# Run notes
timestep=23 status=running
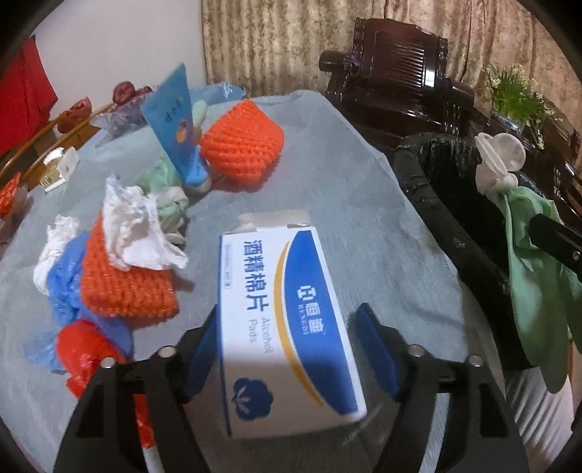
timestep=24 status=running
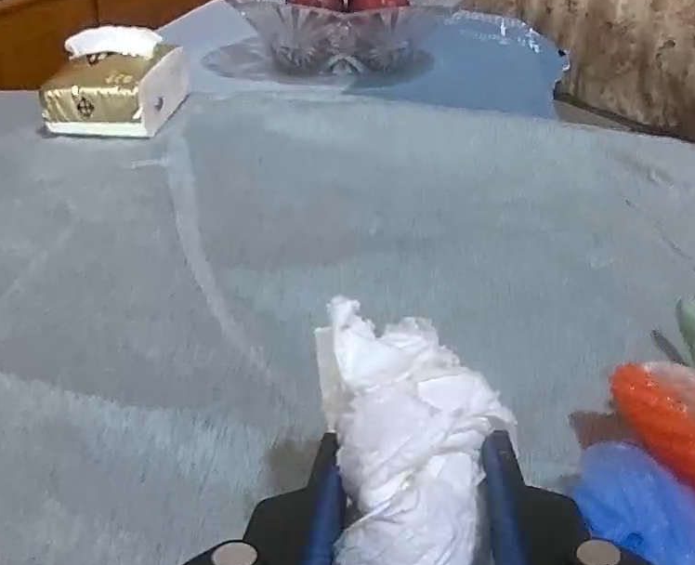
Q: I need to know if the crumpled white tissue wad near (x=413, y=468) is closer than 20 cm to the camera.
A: Yes.
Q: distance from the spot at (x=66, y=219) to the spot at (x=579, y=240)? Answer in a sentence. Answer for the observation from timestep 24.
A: Measured in 3D, the distance from the spot at (x=66, y=219) to the spot at (x=579, y=240) is 32.9 cm.
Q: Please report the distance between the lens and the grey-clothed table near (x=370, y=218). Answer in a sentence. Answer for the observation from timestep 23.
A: The distance between the camera and the grey-clothed table near (x=370, y=218) comes out to 16.9 cm.
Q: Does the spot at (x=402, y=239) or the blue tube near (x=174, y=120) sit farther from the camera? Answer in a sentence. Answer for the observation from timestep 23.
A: Of the two, the spot at (x=402, y=239) and the blue tube near (x=174, y=120), the farther is the spot at (x=402, y=239).
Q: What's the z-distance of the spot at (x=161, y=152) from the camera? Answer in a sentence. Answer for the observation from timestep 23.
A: The distance between the lens and the spot at (x=161, y=152) is 27.7 cm.
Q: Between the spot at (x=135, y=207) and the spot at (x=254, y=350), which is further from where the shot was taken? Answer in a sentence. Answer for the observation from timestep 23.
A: Seen from the camera, of the spot at (x=254, y=350) and the spot at (x=135, y=207) the further one is the spot at (x=135, y=207).
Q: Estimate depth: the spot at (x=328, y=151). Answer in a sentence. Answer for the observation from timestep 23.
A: The camera sees the spot at (x=328, y=151) at a depth of 22.8 cm.
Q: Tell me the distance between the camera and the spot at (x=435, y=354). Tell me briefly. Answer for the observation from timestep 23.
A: The spot at (x=435, y=354) sits 10.1 cm from the camera.
